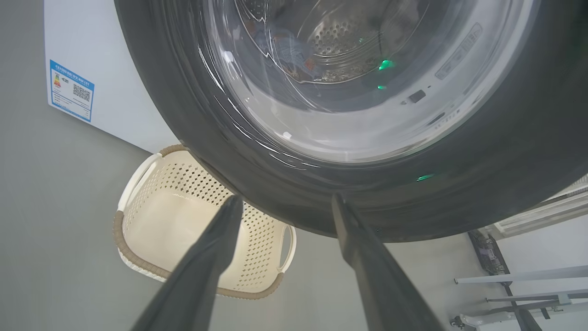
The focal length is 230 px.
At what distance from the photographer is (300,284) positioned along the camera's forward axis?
1.845 ft

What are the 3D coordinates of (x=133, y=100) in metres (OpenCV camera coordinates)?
(-0.264, -0.098, 0.368)

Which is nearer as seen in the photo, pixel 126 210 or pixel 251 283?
pixel 126 210

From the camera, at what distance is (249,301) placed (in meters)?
0.47

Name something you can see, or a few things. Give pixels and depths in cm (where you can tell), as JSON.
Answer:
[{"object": "door glass", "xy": [289, 50]}, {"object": "cream basket", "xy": [183, 184], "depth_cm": 47.9}]

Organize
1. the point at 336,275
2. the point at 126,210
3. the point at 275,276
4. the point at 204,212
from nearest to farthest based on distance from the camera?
the point at 126,210 → the point at 275,276 → the point at 204,212 → the point at 336,275

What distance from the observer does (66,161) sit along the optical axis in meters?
0.38

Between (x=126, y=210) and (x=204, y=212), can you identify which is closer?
(x=126, y=210)

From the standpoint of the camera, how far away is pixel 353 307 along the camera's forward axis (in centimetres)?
64.0

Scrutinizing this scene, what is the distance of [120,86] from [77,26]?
0.09 metres

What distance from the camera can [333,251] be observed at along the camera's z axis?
2.310ft

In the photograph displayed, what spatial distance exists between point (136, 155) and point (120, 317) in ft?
0.97

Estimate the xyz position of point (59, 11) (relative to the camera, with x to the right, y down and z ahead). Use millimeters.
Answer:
(-297, -188, 265)

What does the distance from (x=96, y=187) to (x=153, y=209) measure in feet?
0.34

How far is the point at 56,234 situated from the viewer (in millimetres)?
329

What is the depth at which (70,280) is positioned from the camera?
0.32m

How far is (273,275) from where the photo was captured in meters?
0.42

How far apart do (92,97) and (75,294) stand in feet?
1.01
